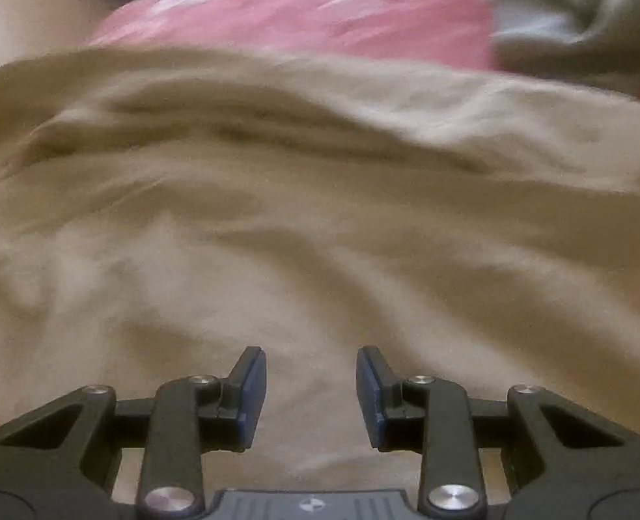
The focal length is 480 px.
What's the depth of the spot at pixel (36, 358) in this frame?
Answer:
Looks like 9.6 inches.
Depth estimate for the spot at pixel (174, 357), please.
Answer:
It's roughly 8.4 inches from the lens.
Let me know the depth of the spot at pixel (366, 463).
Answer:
Estimated at 6.4 inches.
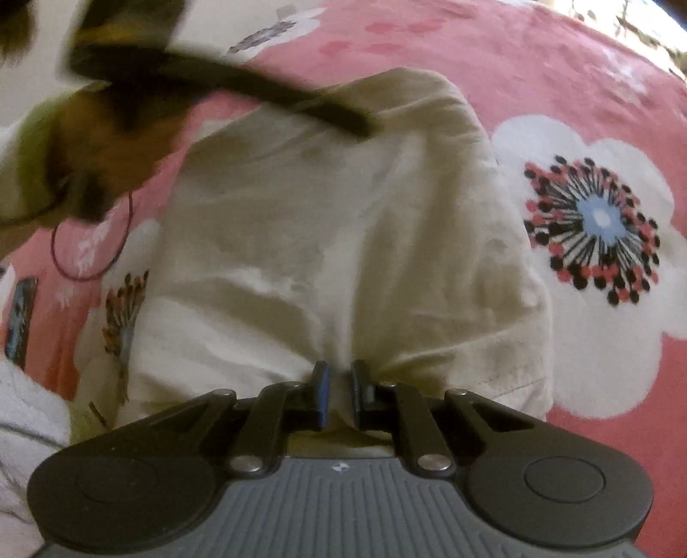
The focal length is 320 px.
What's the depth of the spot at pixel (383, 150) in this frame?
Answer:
Looks like 6.5 inches.
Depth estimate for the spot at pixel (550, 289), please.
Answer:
It's roughly 6.7 inches from the lens.
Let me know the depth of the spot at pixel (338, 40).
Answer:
Estimated at 12.4 inches.
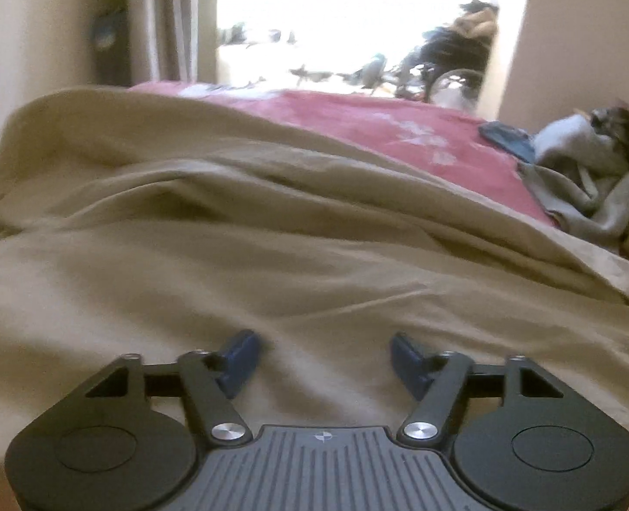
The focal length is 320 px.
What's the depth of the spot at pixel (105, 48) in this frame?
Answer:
Looks like 36.8 inches.
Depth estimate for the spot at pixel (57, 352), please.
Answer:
It's roughly 4.9 inches from the lens.
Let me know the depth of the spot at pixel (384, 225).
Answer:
Estimated at 8.6 inches.
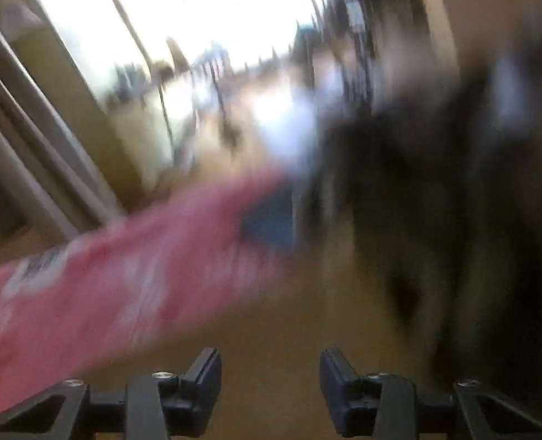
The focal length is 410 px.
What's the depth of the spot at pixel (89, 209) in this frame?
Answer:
Looks like 62.7 inches.
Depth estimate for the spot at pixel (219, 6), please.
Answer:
It's roughly 90.7 inches from the lens.
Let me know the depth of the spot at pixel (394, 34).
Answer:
Estimated at 58.8 inches.
